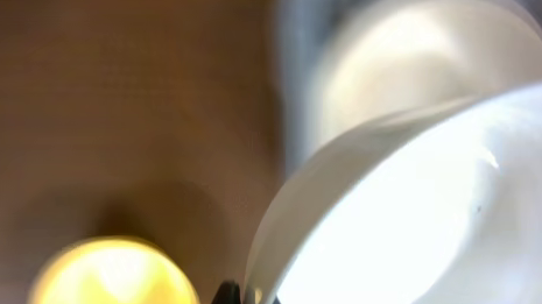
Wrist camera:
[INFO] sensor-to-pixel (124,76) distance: 30.7 centimetres
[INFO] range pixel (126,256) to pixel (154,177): 7.3 centimetres
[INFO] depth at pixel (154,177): 31.9 centimetres
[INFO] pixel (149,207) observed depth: 32.0 centimetres
